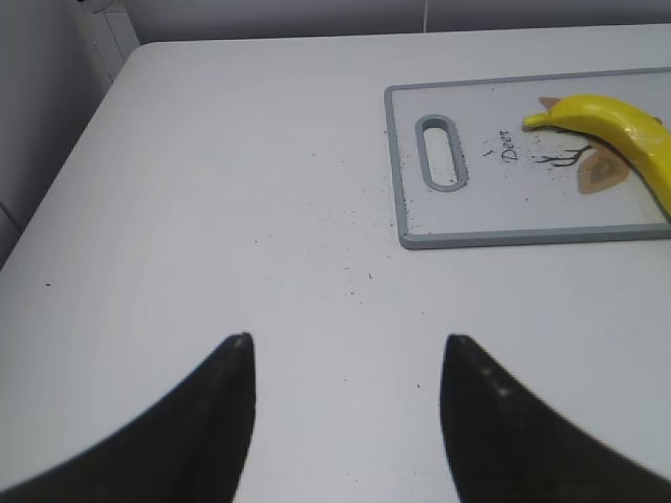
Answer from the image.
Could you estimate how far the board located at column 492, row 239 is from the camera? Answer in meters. about 0.42 meters
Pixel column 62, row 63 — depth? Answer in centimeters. about 60 centimeters
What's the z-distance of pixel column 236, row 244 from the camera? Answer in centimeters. about 45 centimeters
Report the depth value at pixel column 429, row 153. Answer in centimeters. about 50 centimeters
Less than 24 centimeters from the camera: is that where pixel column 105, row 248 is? no
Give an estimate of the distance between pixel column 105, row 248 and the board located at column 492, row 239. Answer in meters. about 0.33 meters
